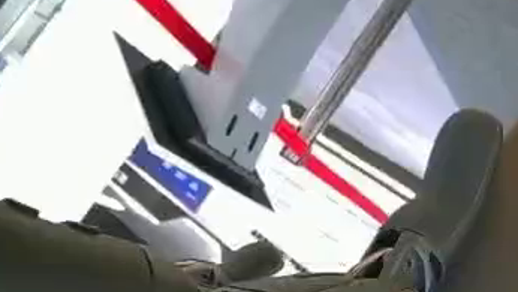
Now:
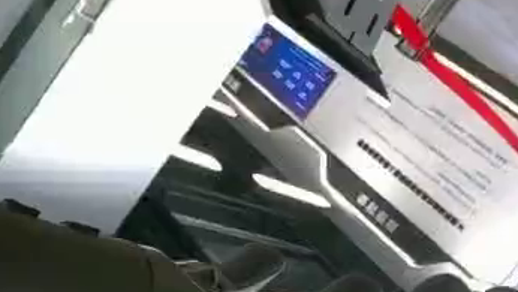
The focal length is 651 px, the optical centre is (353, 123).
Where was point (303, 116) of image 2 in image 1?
[193, 209]
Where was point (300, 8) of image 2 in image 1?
[181, 133]
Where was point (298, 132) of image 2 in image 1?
[189, 223]
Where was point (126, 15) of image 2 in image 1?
[4, 119]
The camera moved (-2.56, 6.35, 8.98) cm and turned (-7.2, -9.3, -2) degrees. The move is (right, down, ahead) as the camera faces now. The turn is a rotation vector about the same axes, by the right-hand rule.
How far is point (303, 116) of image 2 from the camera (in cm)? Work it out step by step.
Same point in image 1: (193, 209)
Lens distortion: small
With the camera's turn undone = (193, 209) rotated by (7.2, 9.3, 2) degrees = (301, 122)
Disparity in y = 122 − 116 = 6 px, too small to triangulate
Estimated depth ≈ 843.4 cm
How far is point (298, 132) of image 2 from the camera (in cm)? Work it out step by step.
Same point in image 1: (189, 223)
Lens distortion: small
With the camera's turn undone = (189, 223) rotated by (7.2, 9.3, 2) degrees = (297, 135)
Disparity in y = 135 − 132 = 3 px, too small to triangulate
Estimated depth ≈ 829.0 cm
